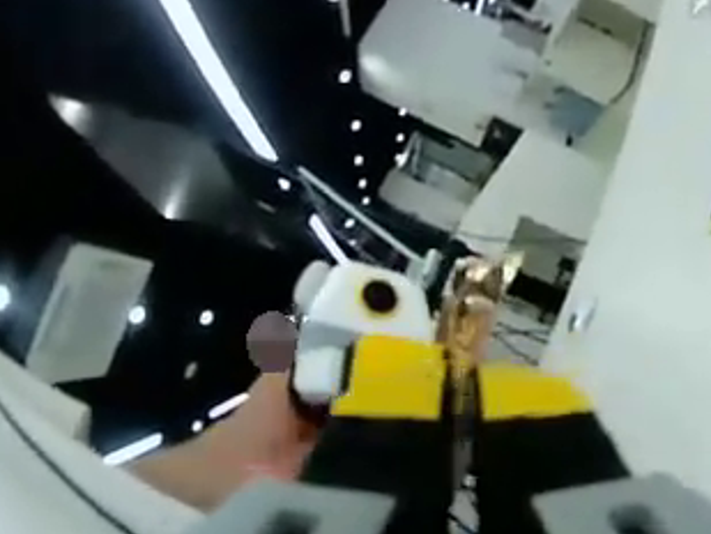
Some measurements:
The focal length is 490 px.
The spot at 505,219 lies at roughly 6.5 feet from the camera.
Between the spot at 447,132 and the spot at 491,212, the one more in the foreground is the spot at 491,212.
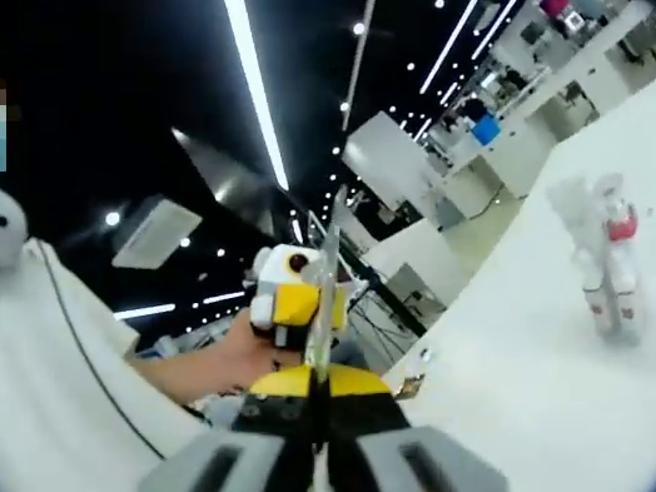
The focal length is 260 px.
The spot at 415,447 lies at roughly 0.2 feet from the camera.
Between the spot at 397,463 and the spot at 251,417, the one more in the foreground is the spot at 397,463.
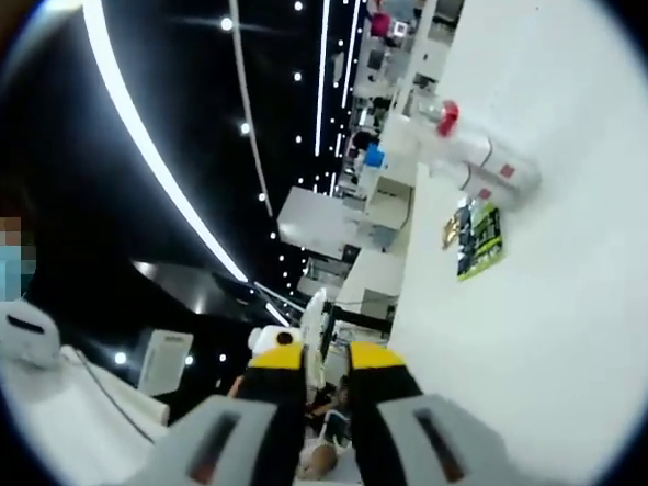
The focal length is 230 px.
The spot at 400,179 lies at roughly 9.5 feet from the camera.
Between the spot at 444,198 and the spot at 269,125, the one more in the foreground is the spot at 444,198.
